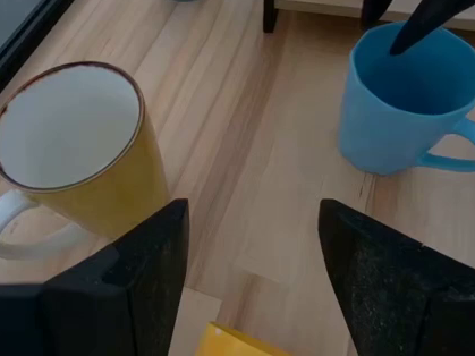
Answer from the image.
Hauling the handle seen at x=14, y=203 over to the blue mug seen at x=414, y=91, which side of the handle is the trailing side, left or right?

left

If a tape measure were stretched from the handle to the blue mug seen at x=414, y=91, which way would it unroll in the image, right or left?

right

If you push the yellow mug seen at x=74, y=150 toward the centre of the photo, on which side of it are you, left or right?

left

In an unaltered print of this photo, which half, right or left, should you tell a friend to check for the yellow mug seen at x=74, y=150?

left

